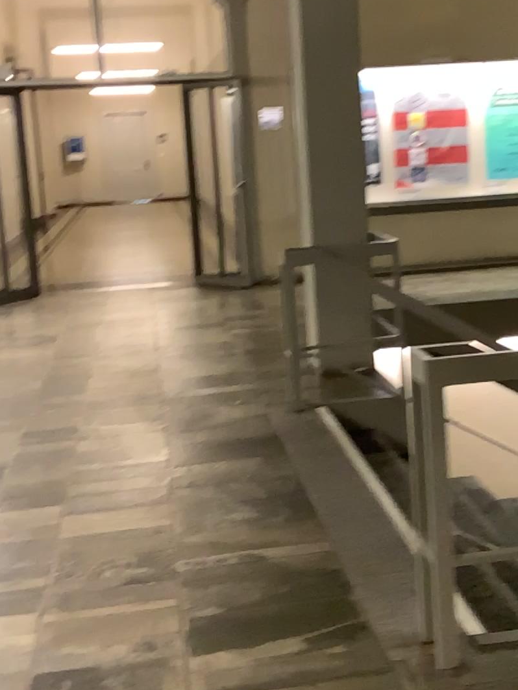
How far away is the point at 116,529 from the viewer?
4218 mm

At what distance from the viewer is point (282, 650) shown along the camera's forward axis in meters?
3.17

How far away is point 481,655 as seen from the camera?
304 cm

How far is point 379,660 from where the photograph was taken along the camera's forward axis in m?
3.07

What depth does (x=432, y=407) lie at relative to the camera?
291 centimetres

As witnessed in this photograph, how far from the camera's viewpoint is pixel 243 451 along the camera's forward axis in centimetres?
506

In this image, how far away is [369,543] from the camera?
388 cm

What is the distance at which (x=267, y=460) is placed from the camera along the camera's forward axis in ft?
16.1

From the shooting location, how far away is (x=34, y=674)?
10.3 feet
